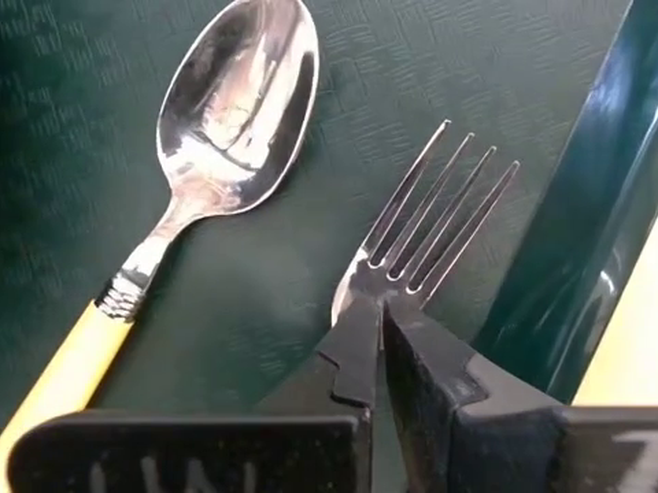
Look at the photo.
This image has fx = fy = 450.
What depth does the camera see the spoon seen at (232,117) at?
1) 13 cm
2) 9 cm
1
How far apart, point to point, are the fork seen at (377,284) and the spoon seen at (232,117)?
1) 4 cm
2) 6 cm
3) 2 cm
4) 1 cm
2
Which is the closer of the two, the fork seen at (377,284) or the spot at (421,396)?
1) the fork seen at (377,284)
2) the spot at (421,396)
2
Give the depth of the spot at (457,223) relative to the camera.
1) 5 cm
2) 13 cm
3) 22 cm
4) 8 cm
2
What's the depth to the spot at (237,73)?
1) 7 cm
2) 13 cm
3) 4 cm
2
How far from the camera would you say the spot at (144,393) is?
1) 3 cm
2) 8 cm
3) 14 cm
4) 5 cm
3
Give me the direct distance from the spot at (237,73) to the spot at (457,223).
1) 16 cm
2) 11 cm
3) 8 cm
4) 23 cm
3
